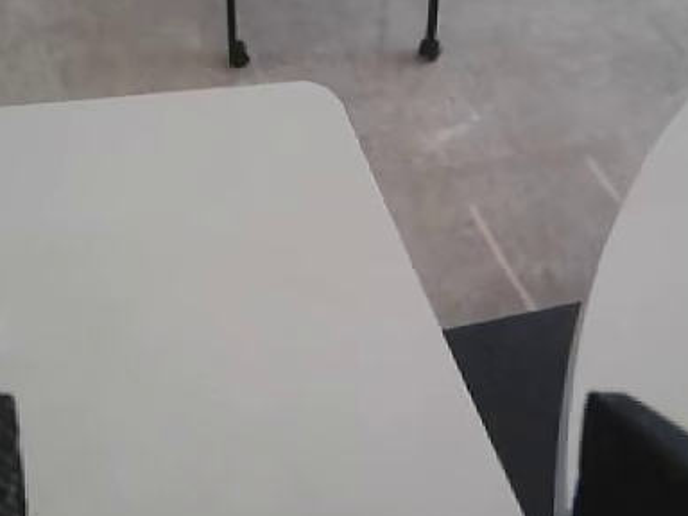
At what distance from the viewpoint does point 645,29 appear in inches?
94.44

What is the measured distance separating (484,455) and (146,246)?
262 mm

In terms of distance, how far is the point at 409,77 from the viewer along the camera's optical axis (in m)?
2.119

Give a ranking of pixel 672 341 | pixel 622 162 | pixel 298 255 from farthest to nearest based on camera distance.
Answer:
pixel 622 162 → pixel 672 341 → pixel 298 255

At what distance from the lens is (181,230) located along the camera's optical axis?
608 millimetres

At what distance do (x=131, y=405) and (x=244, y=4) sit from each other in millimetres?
1847

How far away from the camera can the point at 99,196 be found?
2.025 ft

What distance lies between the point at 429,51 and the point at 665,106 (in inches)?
23.17

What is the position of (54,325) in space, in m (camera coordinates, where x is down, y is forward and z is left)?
(0.042, 0.542, 0.182)

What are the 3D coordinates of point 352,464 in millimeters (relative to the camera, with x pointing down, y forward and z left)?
(122, 513, -5)

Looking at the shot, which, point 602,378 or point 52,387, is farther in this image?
point 602,378

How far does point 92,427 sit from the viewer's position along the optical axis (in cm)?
50.2

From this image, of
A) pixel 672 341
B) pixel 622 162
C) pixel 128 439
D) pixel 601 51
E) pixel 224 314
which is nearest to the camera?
pixel 128 439

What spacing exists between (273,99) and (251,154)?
0.070 m

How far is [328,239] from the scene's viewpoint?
62.5 cm

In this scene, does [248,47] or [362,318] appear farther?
[248,47]

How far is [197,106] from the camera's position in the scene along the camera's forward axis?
69.5cm

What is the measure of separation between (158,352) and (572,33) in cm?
204.4

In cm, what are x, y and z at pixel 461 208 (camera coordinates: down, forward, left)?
(-10.3, 184.9, -24.6)

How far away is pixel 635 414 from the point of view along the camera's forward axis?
0.110m

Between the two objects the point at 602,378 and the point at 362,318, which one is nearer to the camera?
the point at 362,318

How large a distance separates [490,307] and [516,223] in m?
0.250

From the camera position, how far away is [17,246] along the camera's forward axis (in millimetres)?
577
